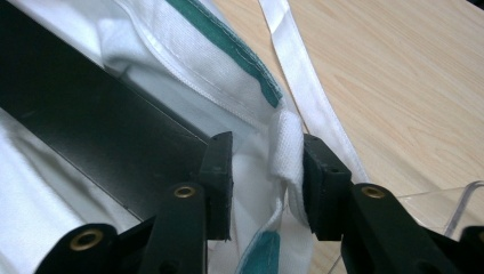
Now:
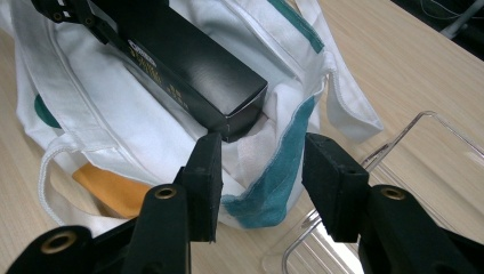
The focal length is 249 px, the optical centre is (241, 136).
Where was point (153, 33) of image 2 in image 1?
[28, 97]
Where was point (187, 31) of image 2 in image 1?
[83, 83]
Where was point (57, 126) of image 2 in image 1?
out of view
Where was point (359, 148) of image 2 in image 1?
hidden
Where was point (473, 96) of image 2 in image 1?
out of view
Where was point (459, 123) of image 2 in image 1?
out of view
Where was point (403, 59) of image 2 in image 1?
[408, 43]
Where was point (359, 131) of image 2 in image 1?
hidden
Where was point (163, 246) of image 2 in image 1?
on the gripper
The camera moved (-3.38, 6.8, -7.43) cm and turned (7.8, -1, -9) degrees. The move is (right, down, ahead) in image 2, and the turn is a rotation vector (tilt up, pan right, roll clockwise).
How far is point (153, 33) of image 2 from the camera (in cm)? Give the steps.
In image 1: (28, 97)
Lens distortion: small
Without the rotation = (28, 97) rotated by (-7.8, 1, 9) degrees = (45, 100)
Disparity in x = 45 - 153 = -108 px
Pixels from centre = 45 - 241 = -196 px
Depth = (focal length * move right - pixels from centre * move ahead) / disparity = (249 * (-3.38) - (-196) * (-7.43)) / (-108) = (-841.62 - 1456.28) / (-108) = -2297.9 / (-108) = 21.3 cm
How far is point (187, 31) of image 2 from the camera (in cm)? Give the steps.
In image 1: (83, 83)
Lens distortion: small
Without the rotation = (83, 83) rotated by (-7.8, 1, 9) degrees = (100, 95)
Disparity in x = 100 - 187 = -87 px
Pixels from centre = 100 - 241 = -141 px
Depth = (focal length * move right - pixels from centre * move ahead) / disparity = (249 * (-3.38) - (-141) * (-7.43)) / (-87) = (-841.62 - 1047.63) / (-87) = -1889.25 / (-87) = 21.7 cm
